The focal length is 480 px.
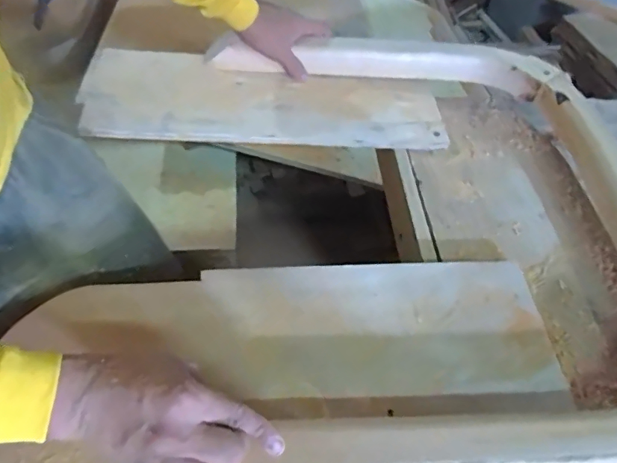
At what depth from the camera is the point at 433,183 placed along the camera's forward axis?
0.62 metres

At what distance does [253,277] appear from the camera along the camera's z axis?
1.639 feet

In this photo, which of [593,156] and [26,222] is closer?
[26,222]

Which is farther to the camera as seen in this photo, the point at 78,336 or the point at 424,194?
the point at 424,194

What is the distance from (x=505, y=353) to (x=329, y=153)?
0.61 metres

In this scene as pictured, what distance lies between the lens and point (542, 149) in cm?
67.3

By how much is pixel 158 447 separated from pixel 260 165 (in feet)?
3.06

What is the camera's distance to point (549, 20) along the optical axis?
1.72 m

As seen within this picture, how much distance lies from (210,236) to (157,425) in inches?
22.38

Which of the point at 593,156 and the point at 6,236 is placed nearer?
the point at 6,236

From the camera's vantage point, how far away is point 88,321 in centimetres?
46.4

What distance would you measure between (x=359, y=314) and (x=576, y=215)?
331mm

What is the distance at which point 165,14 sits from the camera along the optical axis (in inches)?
39.99

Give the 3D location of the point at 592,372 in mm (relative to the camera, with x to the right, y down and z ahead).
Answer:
(282, 139, 480)

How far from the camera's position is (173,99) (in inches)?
24.87

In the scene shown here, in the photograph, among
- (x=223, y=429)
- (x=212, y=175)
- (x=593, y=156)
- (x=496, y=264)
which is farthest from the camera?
(x=212, y=175)

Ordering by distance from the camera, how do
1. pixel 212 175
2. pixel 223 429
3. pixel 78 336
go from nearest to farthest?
pixel 223 429
pixel 78 336
pixel 212 175

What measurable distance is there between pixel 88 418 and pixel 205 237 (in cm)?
54.6

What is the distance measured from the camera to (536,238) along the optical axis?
58.0cm

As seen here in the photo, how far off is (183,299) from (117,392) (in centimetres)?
14.9

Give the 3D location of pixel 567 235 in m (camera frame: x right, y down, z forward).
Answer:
(0.318, 0.005, 0.588)

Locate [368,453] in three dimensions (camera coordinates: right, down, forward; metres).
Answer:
(0.047, 0.171, 0.378)

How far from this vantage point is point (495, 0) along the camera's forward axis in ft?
6.52
